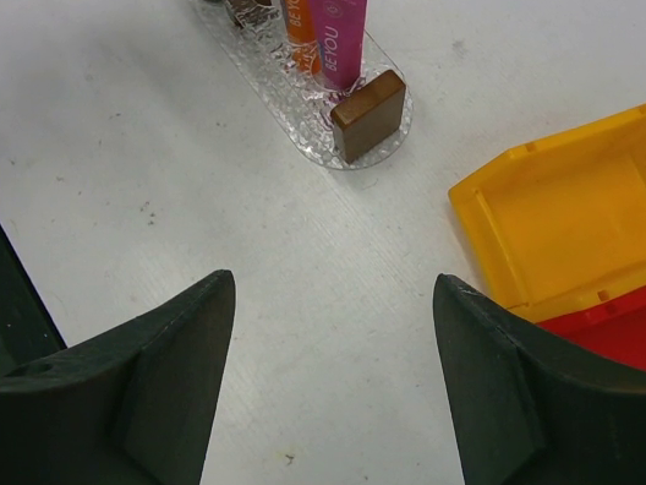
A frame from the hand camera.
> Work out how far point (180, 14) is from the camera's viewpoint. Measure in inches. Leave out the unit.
18.7
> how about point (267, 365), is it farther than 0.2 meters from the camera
yes
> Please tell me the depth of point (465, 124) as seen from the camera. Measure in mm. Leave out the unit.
427
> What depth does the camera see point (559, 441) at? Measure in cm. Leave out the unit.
6.7
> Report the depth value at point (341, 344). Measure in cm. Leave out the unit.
39.8
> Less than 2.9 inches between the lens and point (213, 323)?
no
